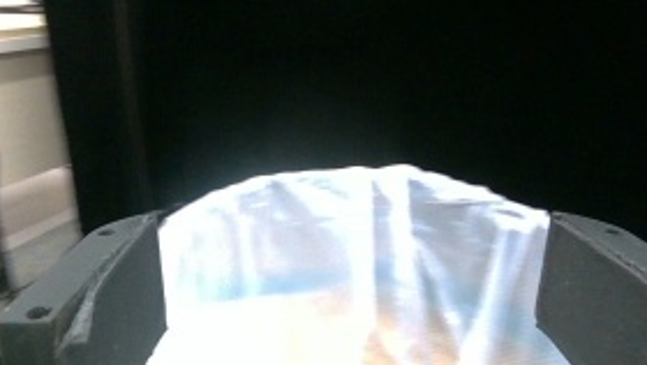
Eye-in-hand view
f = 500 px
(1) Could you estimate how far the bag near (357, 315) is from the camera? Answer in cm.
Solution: Somewhere near 34.6 cm.
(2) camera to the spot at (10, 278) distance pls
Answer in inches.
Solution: It's roughly 39.3 in from the lens.
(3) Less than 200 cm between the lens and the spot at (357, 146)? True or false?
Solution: true
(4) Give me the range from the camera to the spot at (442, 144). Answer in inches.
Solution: About 51.5 in.
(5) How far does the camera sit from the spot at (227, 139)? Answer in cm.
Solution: Roughly 160.7 cm from the viewpoint.
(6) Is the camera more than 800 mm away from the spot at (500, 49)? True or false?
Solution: true
